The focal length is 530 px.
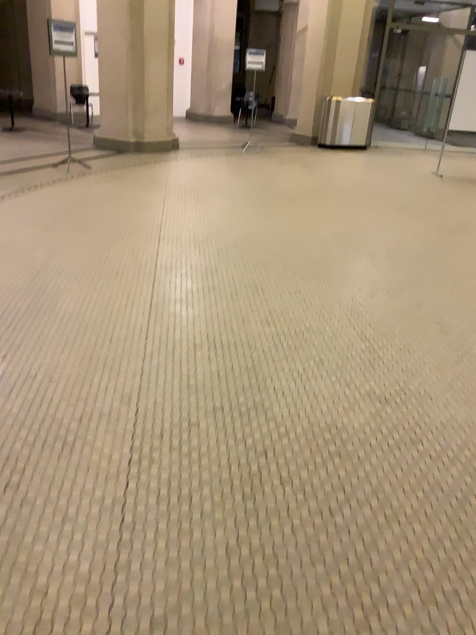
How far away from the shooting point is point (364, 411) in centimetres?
254

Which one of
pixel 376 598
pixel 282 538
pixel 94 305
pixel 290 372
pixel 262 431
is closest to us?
pixel 376 598

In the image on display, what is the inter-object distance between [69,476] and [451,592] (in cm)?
139

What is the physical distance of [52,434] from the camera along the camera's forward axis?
2.24 meters

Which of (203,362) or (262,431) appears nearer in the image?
(262,431)

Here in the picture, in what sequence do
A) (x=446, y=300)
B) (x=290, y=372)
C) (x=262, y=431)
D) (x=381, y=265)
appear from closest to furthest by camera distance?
(x=262, y=431) → (x=290, y=372) → (x=446, y=300) → (x=381, y=265)

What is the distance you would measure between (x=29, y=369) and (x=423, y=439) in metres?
1.95

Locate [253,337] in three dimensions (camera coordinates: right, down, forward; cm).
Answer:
(10, 16, 317)

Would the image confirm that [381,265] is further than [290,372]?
Yes

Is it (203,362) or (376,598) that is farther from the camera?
(203,362)

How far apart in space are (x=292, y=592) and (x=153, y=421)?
98 centimetres

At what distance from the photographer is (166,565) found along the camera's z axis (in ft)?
5.52

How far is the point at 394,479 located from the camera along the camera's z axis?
2119 mm

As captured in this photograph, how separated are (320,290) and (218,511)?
2337 millimetres

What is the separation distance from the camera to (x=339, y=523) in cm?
189

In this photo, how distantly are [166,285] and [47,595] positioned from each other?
250 centimetres

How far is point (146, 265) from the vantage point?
4.19m

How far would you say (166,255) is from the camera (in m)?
4.43

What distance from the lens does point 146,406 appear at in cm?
246

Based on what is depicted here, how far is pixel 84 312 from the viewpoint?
11.0ft

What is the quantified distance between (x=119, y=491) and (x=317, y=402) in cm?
107

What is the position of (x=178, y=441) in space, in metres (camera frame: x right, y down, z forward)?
(-0.25, 0.56, 2.24)

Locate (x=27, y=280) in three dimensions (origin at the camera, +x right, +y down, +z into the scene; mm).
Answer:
(-1496, -216, 3756)
